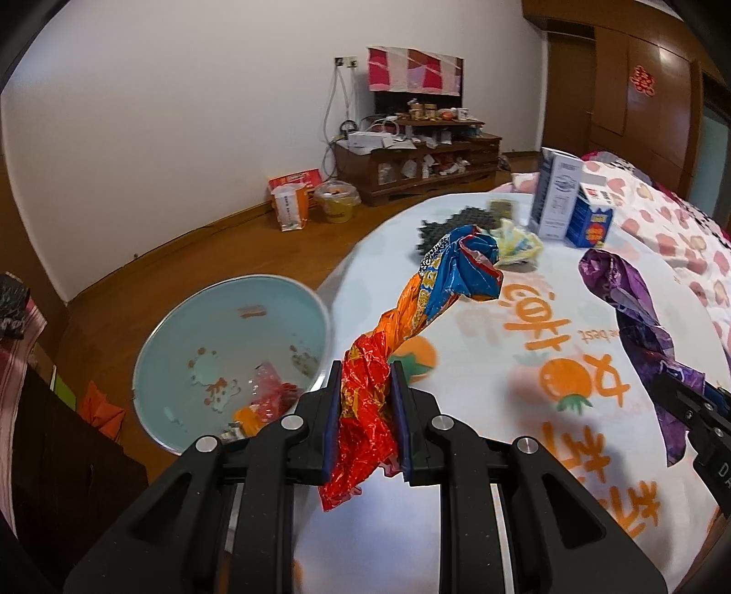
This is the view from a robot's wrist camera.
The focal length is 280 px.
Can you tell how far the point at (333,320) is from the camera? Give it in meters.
Roughly 0.249 m.
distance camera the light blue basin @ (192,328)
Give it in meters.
The light blue basin @ (192,328) sits about 0.308 m away.
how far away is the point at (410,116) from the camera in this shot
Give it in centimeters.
166.6 cm from the camera.
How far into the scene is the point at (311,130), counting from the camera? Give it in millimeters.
1708 mm, roughly.
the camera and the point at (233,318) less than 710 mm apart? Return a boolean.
true
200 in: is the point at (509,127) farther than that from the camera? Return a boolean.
false
